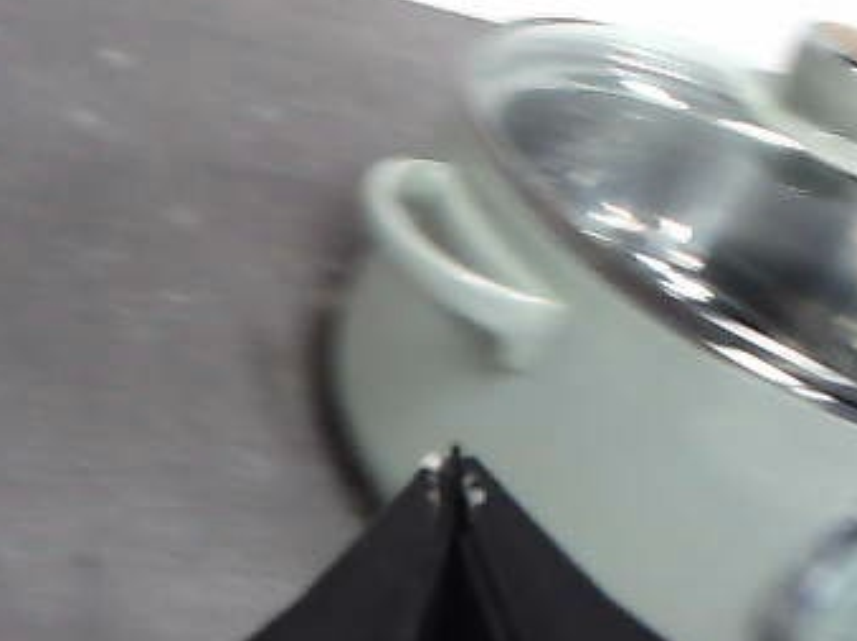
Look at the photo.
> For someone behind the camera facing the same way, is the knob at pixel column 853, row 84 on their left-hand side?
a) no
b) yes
a)
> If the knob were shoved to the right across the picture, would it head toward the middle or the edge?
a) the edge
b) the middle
a)
